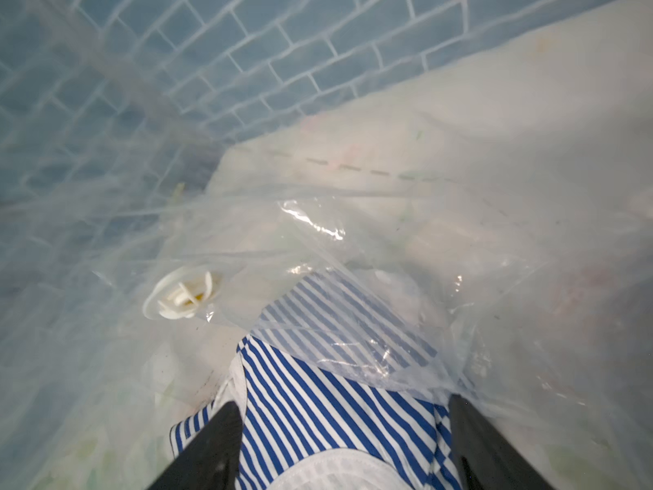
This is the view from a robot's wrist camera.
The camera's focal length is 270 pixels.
Looking at this photo, what's the depth of the point at (536, 199)? Reply in plain English. Roughly 22.5 cm from the viewpoint.
please estimate depth for the point at (460, 47)
Reply in plain English. 37.9 cm.
40 cm: is the point at (272, 470) farther than that from the camera? Return a boolean. false
Is the point at (582, 405) further back in the scene than the point at (512, 281)? Return a boolean. false
